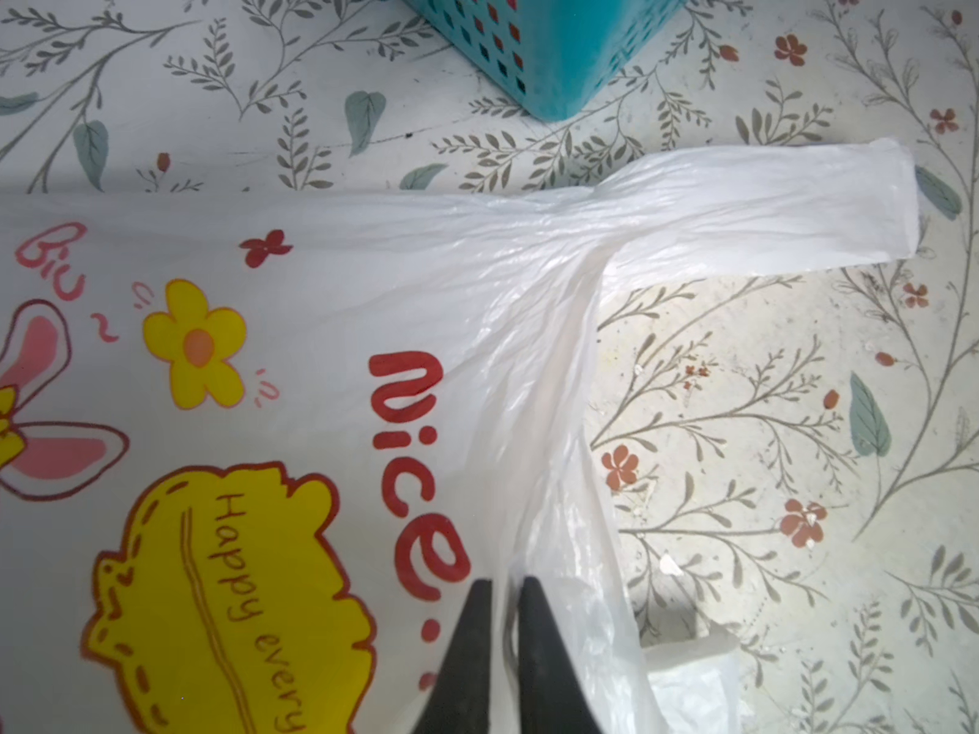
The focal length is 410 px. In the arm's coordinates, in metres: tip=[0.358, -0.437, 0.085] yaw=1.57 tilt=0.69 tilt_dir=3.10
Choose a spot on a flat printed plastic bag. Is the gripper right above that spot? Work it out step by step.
Flat printed plastic bag: pixel (297, 285)
Spot straight below the gripper: (496, 547)
Gap right in the image: about -0.080 m
Gap up in the image: about 0.095 m
Image right, in the arm's axes = (cos(yaw), sin(yaw)) = (cos(1.57), sin(1.57)) = (0.001, 1.000)
Image up, in the arm's axes = (-sin(yaw), cos(yaw)) = (-1.000, 0.001)
Move = gap right * image right + gap up * image up = -0.080 * (0.001, 1.000) + 0.095 * (-1.000, 0.001) = (-0.095, -0.080) m
New position = tip + move = (0.358, -0.437) + (-0.095, -0.080) = (0.263, -0.517) m
Distance to move = sqrt((-0.095)^2 + (-0.080)^2) = 0.124 m
Lined up (within 0.02 m)? 0.124 >= 0.02, so no
